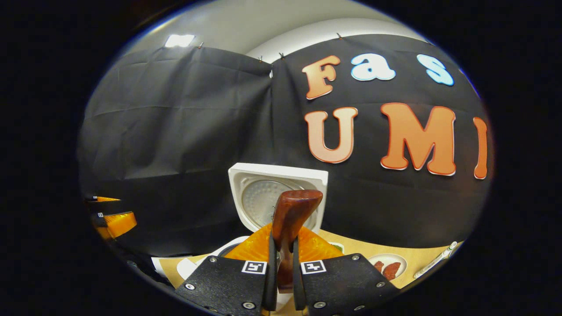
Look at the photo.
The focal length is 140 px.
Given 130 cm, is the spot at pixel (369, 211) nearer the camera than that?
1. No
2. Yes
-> 2. Yes
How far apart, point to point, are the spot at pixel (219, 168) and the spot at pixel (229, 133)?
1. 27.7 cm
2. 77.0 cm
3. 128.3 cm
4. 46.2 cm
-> 1. 27.7 cm
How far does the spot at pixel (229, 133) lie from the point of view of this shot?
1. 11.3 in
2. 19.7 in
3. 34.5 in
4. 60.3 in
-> 3. 34.5 in
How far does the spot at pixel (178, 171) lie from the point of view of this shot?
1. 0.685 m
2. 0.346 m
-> 1. 0.685 m
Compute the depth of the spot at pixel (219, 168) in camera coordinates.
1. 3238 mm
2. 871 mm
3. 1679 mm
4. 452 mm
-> 2. 871 mm
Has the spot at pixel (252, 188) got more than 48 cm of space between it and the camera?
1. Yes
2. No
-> 2. No
